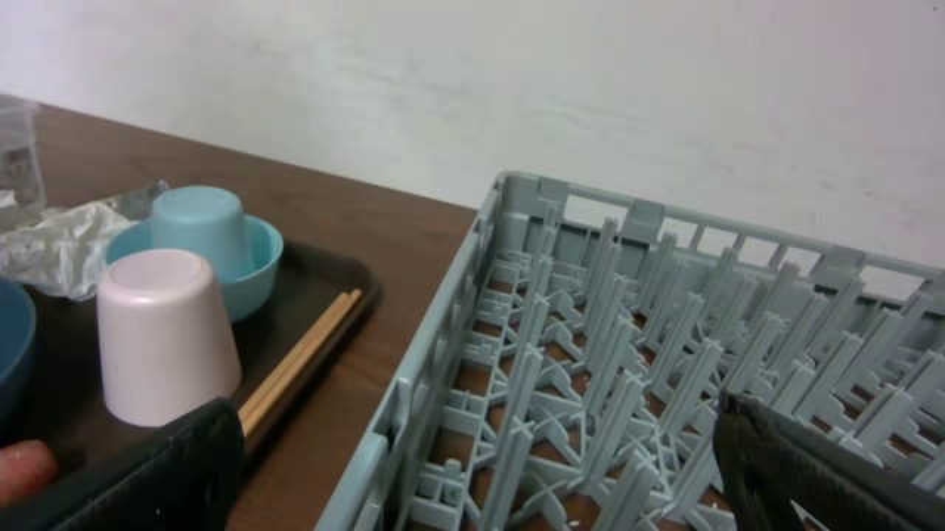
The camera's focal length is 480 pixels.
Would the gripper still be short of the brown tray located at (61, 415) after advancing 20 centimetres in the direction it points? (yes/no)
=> No
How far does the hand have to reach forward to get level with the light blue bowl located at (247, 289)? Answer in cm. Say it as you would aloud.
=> Twenty-three centimetres
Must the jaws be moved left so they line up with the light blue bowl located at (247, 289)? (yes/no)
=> Yes
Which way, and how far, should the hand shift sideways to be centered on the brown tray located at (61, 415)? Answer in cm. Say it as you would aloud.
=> Left twenty-three centimetres
